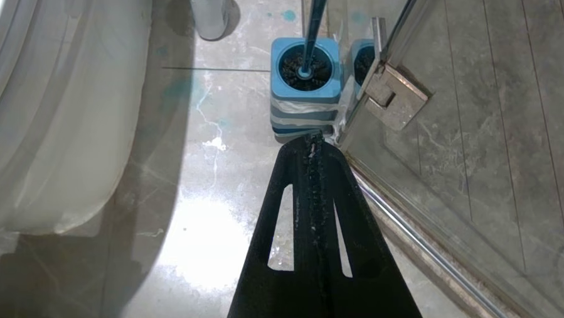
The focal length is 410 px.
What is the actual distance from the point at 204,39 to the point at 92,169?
0.325 metres

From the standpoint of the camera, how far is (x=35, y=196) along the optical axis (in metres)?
0.432

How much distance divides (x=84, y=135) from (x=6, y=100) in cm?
23.1

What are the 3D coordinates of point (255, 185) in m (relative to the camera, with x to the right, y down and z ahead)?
(-0.043, 0.042, 0.656)

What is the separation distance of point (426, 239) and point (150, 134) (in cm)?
45.9

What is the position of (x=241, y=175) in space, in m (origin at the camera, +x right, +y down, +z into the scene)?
(-0.066, 0.027, 0.657)

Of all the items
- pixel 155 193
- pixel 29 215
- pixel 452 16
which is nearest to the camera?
pixel 452 16

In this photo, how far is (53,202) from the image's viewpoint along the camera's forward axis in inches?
19.13

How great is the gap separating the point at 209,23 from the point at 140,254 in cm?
40.2

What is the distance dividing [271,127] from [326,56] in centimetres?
18.0

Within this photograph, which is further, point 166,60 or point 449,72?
point 166,60

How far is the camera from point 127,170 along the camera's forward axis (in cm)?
63.9

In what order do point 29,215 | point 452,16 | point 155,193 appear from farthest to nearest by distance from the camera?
point 155,193, point 29,215, point 452,16

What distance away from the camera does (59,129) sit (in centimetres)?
42.5

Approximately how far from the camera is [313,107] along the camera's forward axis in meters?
0.557

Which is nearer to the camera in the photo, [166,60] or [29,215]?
[29,215]

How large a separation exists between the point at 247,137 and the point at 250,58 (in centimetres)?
15.5

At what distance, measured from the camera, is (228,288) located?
584 mm

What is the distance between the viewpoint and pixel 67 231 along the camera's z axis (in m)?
0.602

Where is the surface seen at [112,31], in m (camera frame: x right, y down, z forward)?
(-0.230, -0.172, 0.547)

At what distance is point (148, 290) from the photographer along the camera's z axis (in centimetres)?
57.8

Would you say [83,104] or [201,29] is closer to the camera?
[83,104]

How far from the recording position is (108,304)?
0.568 m
